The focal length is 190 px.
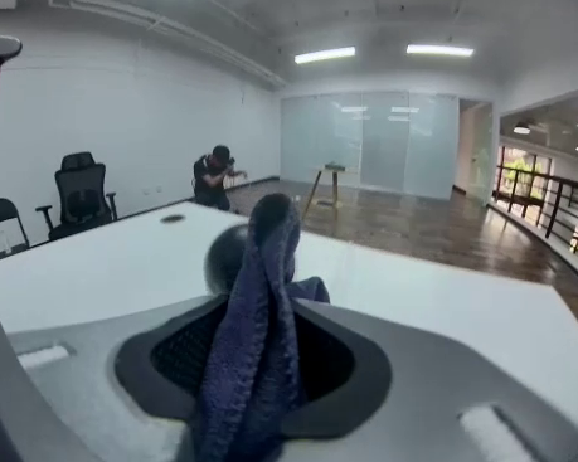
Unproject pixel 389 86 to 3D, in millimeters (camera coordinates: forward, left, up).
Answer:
(3155, -2226, 2893)

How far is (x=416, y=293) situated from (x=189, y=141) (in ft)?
10.748

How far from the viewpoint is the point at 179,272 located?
0.776 ft

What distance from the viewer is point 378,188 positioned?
4035 mm

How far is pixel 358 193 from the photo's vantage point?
3.794 m

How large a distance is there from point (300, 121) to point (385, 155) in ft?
6.928

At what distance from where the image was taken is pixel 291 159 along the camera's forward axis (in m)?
4.618

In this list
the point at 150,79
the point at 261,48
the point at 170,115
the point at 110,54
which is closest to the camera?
the point at 110,54

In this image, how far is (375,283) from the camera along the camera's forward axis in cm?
24.0

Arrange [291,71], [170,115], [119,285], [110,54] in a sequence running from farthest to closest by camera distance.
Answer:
[291,71] → [170,115] → [110,54] → [119,285]

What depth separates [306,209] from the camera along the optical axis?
2.305m

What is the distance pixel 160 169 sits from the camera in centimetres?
225.7

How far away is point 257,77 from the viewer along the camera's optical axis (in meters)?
3.467

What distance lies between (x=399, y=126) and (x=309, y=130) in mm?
2007

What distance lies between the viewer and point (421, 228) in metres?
2.198

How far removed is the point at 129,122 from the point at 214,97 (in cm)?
164.7

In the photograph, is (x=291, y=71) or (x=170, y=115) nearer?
(x=170, y=115)

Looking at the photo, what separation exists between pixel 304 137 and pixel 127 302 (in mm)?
4757

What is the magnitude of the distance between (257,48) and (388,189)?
4168mm

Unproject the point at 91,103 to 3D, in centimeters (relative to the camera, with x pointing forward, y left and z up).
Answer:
(114.4, 219.2, 140.5)

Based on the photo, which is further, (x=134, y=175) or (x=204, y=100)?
(x=204, y=100)

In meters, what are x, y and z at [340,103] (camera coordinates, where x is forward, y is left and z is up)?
(3.683, -1.240, 2.765)

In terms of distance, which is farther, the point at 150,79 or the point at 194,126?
the point at 194,126
